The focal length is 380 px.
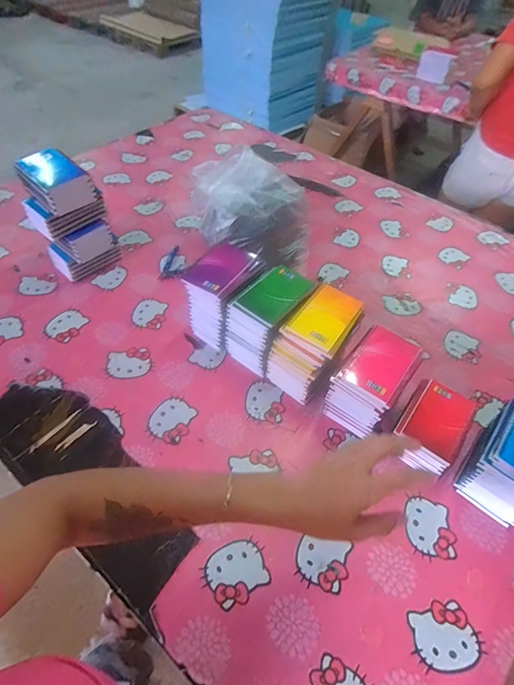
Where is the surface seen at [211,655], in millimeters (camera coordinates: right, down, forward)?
(-56, 386, 472)

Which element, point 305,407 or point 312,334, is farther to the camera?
point 305,407

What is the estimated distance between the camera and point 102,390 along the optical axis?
69.9 cm

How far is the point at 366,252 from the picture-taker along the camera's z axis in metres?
1.000

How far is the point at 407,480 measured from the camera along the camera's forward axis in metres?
0.376

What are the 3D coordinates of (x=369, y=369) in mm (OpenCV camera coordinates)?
(173, 41, 584)

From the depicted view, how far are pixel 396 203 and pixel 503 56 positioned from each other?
23.43 inches

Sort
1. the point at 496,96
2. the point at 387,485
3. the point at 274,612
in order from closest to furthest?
the point at 387,485 < the point at 274,612 < the point at 496,96

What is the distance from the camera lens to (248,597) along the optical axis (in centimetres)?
51.3

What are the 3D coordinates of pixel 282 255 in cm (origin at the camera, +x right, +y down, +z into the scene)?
(5.9, -20.4, 88.6)

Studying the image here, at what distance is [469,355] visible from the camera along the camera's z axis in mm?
790

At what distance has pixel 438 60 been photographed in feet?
6.234

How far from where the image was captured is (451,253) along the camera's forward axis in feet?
3.306

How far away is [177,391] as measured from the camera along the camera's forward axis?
702 millimetres

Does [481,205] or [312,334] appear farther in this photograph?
[481,205]

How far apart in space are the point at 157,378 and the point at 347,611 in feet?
1.550

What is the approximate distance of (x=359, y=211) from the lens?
3.690 feet

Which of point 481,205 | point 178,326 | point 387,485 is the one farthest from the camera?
point 481,205

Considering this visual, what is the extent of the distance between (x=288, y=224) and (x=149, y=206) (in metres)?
0.445

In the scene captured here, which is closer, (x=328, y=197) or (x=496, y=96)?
(x=328, y=197)

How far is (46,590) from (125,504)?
112.1 centimetres

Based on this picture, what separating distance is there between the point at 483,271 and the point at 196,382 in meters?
0.773

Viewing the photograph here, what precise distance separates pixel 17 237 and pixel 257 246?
61.1 centimetres
